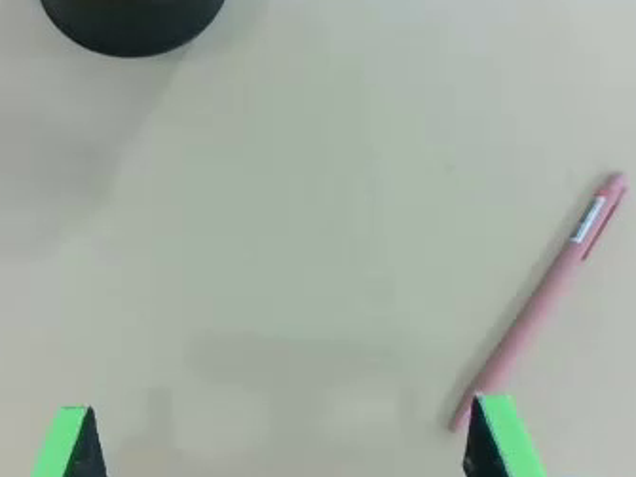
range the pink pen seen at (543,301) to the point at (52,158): 212 millimeters
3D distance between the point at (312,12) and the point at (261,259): 108 millimeters
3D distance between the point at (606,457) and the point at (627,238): 102 millimeters
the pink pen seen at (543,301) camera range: 288 millimeters
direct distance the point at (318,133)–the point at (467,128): 67 millimeters
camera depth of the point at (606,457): 292 millimeters
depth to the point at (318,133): 280 millimeters
